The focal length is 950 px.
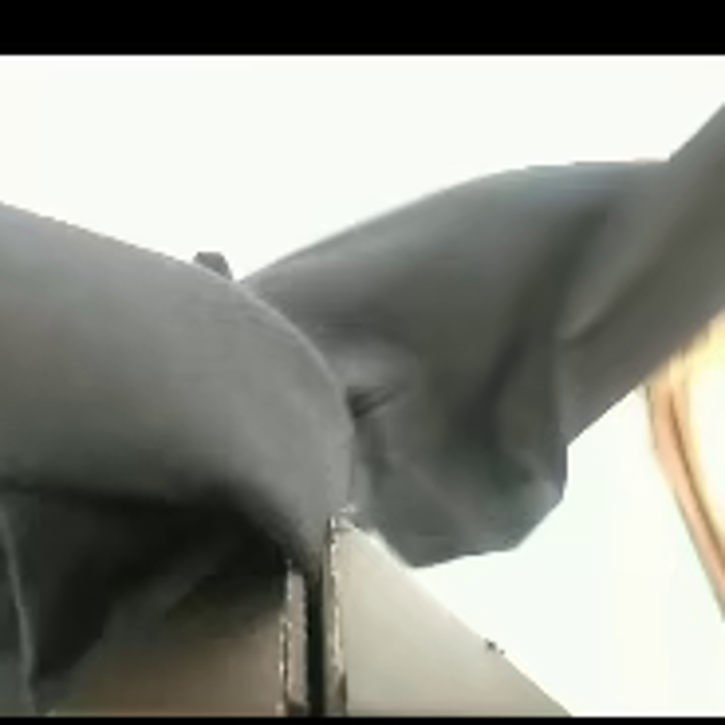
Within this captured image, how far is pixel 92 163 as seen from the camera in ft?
1.510

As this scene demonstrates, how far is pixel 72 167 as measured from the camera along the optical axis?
1.483ft

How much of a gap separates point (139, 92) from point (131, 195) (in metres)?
0.056

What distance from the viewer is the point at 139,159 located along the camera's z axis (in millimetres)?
479

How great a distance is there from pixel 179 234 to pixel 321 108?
0.436 ft

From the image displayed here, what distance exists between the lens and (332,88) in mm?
571

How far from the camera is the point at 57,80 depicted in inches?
17.88

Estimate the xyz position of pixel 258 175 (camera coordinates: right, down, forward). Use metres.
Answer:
(-0.058, -0.104, 0.528)

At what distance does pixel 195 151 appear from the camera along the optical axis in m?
0.503

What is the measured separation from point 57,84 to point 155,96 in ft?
0.181

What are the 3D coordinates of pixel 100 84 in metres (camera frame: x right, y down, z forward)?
(-0.130, -0.138, 0.471)

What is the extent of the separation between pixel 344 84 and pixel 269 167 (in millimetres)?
82

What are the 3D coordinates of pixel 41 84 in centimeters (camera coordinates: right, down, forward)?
(-15.2, -13.2, 44.8)

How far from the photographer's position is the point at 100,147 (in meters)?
0.465

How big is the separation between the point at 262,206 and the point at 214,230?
0.036 meters

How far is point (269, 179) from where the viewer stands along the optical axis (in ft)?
1.749

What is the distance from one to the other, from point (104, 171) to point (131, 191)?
17 mm

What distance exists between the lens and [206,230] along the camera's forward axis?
500 mm
